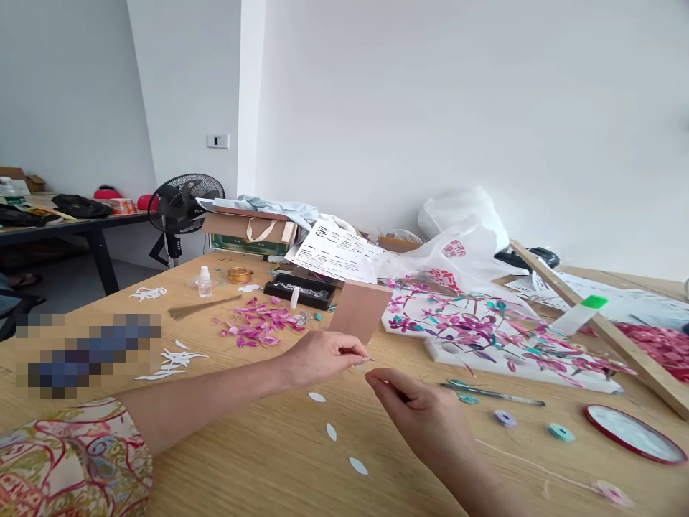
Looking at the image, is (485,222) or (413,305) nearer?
(413,305)

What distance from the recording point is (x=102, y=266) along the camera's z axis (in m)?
0.891

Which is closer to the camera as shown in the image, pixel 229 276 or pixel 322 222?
pixel 229 276

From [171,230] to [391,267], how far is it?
1083mm

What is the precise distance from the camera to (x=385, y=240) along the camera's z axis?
0.908 metres

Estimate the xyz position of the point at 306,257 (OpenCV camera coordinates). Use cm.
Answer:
(-10.7, -0.2, 64.2)

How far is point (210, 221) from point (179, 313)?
18.22 inches

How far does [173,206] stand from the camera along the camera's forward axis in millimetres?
845

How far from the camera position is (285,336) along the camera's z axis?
15.85 inches

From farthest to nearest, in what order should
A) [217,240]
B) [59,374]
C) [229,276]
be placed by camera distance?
[217,240] → [229,276] → [59,374]

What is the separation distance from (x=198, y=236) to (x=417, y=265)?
45.93 inches

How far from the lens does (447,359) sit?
1.488 ft

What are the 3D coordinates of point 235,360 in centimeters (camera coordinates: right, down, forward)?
(-16.8, 21.5, 32.3)

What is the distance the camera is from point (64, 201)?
768 mm

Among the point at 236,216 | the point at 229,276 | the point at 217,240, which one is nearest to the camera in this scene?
the point at 229,276

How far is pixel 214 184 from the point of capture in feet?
3.164

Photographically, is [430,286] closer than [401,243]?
Yes

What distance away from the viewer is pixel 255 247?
74.0 cm

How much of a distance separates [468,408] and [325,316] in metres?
0.259

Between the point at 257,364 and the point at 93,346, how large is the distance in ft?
0.899

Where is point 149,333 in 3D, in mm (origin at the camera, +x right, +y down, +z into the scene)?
(-329, 174, 311)

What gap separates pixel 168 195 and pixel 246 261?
1.969ft

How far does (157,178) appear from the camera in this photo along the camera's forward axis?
3.349 ft
